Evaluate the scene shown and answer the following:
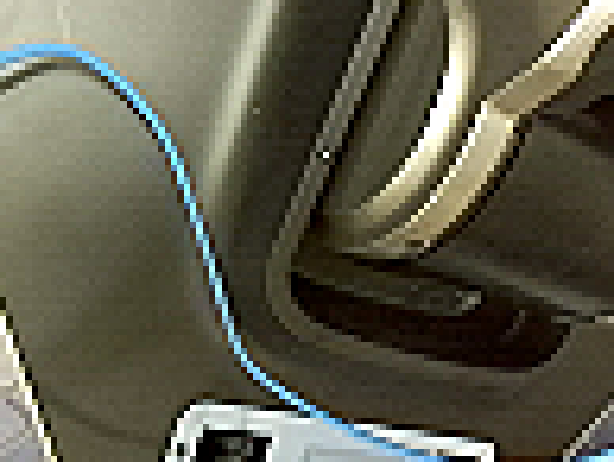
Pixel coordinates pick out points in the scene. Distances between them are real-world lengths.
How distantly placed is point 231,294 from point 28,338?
0.090 metres

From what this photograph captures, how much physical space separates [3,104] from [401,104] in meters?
0.155

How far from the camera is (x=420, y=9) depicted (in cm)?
23.3

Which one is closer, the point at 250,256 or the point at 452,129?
the point at 452,129

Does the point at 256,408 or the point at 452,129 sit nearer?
the point at 452,129

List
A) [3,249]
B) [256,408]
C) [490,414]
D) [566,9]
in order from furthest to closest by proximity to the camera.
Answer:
1. [490,414]
2. [256,408]
3. [3,249]
4. [566,9]

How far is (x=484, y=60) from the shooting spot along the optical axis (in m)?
0.201

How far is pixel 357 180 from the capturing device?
0.772 ft

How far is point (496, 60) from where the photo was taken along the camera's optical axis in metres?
0.196

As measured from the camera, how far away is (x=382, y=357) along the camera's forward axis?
0.289 metres

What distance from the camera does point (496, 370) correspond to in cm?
32.6

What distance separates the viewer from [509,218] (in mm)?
220

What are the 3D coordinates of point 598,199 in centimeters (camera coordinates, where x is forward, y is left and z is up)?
(22.9, -11.6, 1.2)

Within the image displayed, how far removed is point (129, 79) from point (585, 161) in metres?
0.185

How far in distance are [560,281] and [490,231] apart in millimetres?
58

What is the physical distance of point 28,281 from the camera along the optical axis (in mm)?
235

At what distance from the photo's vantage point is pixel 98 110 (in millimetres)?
236

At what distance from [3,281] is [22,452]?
18.86 inches

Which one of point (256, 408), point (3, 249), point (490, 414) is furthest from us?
point (490, 414)

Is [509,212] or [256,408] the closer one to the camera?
[509,212]

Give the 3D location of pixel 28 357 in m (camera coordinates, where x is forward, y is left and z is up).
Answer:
(0.239, 0.121, -0.055)

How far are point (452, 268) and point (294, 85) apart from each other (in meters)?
0.106

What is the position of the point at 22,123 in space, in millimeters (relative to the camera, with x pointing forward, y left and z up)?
(224, 113, 42)
